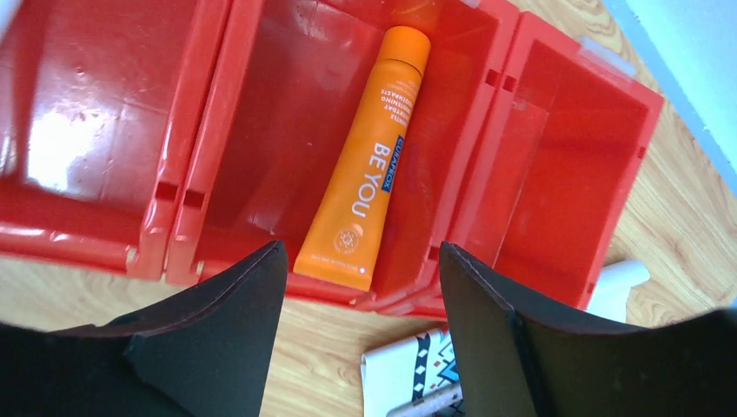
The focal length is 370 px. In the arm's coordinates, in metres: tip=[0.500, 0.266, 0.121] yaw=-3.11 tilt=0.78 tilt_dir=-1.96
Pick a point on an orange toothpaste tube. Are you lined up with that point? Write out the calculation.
Orange toothpaste tube: pixel (336, 258)
Going straight down, the gripper lands at: (315, 223)
Gap right in the picture ≈ 0.010 m
Gap up in the picture ≈ -0.020 m
Picture right, in the arm's axes = (cos(yaw), sin(yaw)) = (cos(-3.11), sin(-3.11)) = (-1.000, -0.032)
Picture up, in the arm's axes = (-sin(yaw), cos(yaw)) = (0.032, -1.000)
Move = gap right * picture right + gap up * picture up = 0.010 * (-1.000, -0.032) + (-0.020) * (0.032, -1.000) = (-0.011, 0.020) m
Goal = tip + move = (0.500, 0.266) + (-0.011, 0.020) = (0.489, 0.286) m
Length of the move = sqrt((-0.011)^2 + 0.020^2) = 0.023 m
Lined up (within 0.02 m)? 0.023 >= 0.02, so no
